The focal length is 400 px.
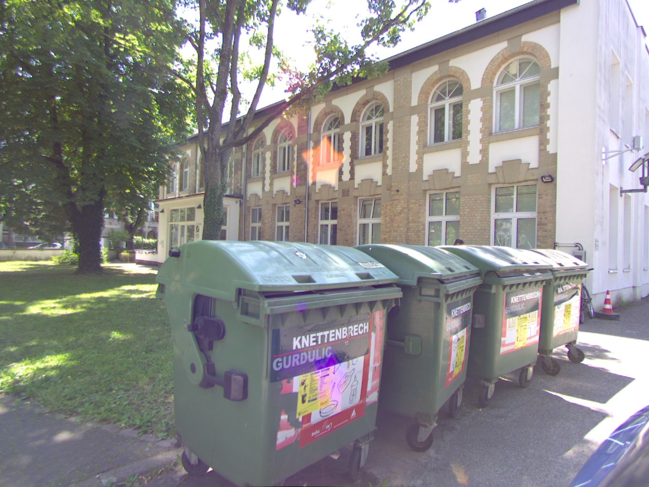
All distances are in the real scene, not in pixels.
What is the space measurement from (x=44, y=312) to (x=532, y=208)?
39.4ft

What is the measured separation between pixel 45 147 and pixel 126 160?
13.9 ft

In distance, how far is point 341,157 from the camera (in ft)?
51.9

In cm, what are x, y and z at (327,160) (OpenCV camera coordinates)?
(9, -345, 1727)

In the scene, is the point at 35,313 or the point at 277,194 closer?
the point at 35,313

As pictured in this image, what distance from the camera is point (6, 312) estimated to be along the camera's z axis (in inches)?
261

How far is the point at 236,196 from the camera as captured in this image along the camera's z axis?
65.2ft

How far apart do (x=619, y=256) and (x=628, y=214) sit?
237 cm

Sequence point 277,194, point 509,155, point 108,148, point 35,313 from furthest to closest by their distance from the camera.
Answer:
point 277,194 > point 108,148 > point 509,155 > point 35,313

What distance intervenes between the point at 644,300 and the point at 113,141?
60.2 feet

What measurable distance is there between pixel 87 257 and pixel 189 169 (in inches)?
425

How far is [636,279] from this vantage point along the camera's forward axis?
13.7 metres

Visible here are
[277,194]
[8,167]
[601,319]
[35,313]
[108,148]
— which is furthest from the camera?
[277,194]

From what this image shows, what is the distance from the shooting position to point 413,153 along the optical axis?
1362 centimetres

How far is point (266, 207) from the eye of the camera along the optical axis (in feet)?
62.5

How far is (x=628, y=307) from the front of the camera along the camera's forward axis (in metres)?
11.6

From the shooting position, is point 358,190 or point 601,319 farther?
point 358,190

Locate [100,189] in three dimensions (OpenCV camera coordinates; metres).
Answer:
(-9.02, -2.10, 15.58)

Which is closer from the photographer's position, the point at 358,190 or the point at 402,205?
the point at 402,205

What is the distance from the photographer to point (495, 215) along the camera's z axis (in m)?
12.0

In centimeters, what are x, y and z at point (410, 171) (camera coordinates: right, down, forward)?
(284, -229, 1363)

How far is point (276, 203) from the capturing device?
18.9 m

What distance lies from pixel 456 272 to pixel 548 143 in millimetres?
9476
